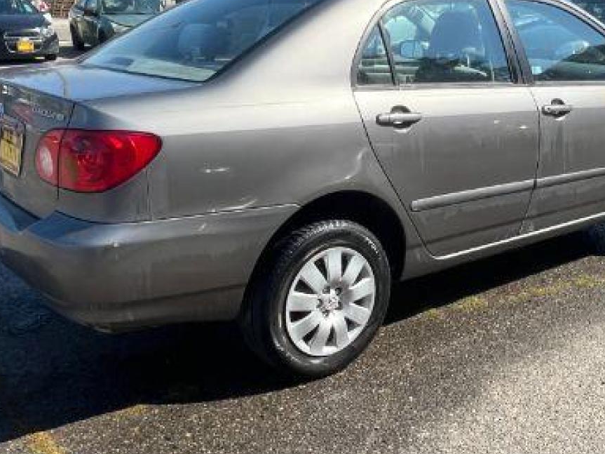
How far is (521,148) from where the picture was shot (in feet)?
12.5

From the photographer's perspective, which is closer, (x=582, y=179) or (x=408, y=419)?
(x=408, y=419)

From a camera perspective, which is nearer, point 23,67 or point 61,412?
point 61,412

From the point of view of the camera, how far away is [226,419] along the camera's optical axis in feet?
10.2

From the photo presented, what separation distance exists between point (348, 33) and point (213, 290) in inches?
48.1

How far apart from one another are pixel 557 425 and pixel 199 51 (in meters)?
2.16

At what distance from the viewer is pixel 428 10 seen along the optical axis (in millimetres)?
3614

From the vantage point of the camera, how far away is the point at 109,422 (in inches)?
122

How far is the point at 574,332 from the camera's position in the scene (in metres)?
3.86

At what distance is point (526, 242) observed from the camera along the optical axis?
163 inches

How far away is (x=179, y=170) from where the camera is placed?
2.81m

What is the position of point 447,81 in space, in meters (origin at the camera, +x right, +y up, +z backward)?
(0.67, 0.68, -3.59)

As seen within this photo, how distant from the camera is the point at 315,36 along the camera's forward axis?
127 inches

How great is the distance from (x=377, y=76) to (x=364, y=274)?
2.81ft

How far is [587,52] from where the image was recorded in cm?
428

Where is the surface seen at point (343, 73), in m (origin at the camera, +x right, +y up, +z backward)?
(0.17, 0.64, -3.24)

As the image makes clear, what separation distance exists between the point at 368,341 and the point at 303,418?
1.79 ft

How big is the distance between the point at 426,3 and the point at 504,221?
1.14m

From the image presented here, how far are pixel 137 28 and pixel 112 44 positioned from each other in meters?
0.17

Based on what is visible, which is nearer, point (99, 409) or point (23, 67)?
point (99, 409)

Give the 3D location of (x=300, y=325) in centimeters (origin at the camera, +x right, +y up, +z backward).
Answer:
(-1, -41, -324)
